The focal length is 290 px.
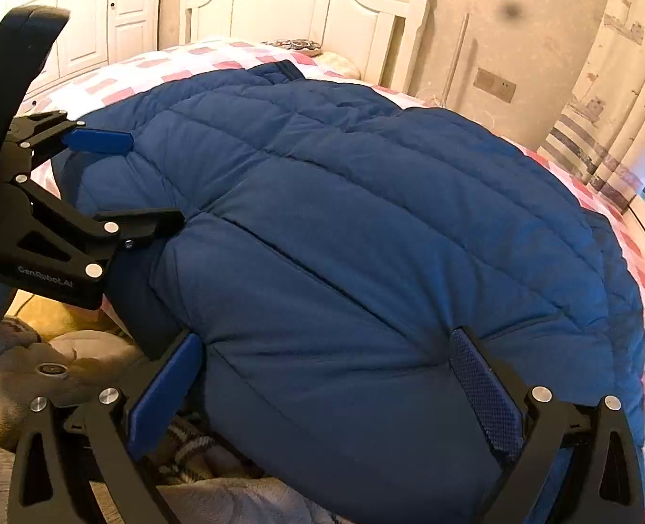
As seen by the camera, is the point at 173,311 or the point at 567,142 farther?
the point at 567,142

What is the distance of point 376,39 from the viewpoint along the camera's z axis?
935mm

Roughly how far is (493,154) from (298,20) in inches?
52.58

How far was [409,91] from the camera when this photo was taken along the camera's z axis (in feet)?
3.44

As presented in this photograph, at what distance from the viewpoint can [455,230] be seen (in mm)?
126

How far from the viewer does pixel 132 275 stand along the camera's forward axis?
130 mm

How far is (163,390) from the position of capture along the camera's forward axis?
7.4 centimetres

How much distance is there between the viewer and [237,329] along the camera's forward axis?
0.11 metres

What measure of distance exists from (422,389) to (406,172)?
0.329 feet

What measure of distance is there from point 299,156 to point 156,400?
0.13 meters

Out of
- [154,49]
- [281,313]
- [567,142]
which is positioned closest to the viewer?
[281,313]

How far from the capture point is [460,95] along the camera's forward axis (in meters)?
0.95

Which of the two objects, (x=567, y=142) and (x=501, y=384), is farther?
(x=567, y=142)

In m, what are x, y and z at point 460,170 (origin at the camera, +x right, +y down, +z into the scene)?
(0.077, -0.051, 0.147)

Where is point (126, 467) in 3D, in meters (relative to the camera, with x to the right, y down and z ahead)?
(-0.041, 0.043, 0.040)

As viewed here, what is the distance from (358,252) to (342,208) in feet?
0.08

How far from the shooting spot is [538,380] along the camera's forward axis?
0.09 m

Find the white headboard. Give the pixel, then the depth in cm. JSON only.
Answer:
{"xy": [296, 9], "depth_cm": 97.1}
